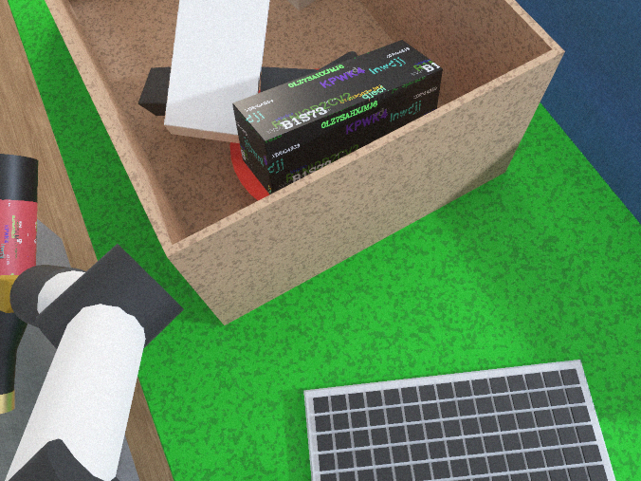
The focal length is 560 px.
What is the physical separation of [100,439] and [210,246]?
0.255 m

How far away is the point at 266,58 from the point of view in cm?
80.3

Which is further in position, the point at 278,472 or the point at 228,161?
the point at 228,161

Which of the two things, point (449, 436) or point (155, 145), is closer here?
point (449, 436)

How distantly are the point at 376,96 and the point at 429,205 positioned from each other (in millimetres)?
184

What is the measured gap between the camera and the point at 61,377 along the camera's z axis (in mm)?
250

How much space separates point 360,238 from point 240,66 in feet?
0.768

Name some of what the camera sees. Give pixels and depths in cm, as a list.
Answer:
- keyboard (455, 442): 57.5 cm
- box (216, 47): 60.6 cm

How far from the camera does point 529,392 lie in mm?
594

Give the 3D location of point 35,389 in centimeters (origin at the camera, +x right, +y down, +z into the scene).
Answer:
(-55.7, 29.0, 109.0)

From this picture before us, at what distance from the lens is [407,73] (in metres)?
0.554

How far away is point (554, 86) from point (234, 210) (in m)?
0.536

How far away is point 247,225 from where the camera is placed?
477 millimetres

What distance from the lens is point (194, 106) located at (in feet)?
1.982

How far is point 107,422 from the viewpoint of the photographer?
0.240 meters

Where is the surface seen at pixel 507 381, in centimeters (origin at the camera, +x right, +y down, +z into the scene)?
(20.0, 15.1, 59.9)

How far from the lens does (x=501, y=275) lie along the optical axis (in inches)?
25.98
